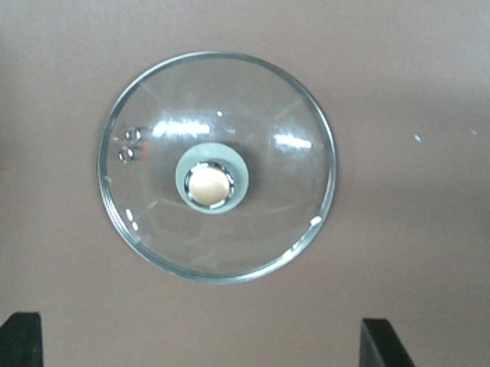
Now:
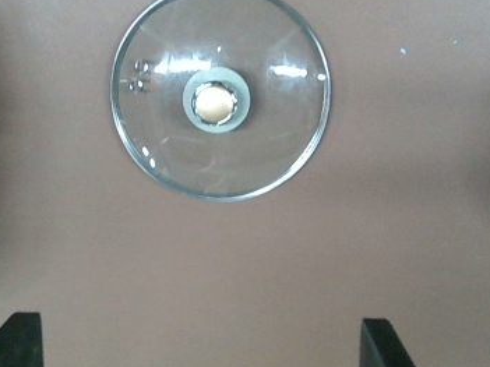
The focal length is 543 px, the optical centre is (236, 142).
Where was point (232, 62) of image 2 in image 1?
[232, 135]
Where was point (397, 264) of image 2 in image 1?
hidden
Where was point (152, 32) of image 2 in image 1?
[149, 97]
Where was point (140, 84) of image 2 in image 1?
[130, 153]
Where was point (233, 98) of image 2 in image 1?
[230, 179]
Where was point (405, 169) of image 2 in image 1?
[411, 262]
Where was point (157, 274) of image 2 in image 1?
[134, 353]
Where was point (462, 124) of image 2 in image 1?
[476, 220]
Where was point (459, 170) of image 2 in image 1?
[469, 268]
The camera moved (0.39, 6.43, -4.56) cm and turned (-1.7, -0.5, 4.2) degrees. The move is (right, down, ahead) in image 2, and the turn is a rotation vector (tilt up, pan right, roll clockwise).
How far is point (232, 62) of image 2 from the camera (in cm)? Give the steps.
Same point in image 1: (232, 135)
Lens distortion: small
With the camera's turn undone = (232, 135) rotated by (1.7, 0.5, -4.2) degrees = (236, 119)
Disparity in y = 119 - 62 = 57 px
Pixels from centre = 119 - 142 = -23 px
Depth = (focal length * move down - pixels from centre * move ahead) / disparity = (543 * 6.43 - (-23) * (-4.56)) / 57 = (3491.49 - 104.88) / 57 = 3386.61 / 57 = 59.4 cm
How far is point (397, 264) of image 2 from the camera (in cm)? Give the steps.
Same point in image 1: hidden, so can't triangulate
Depth ≈ 63.5 cm
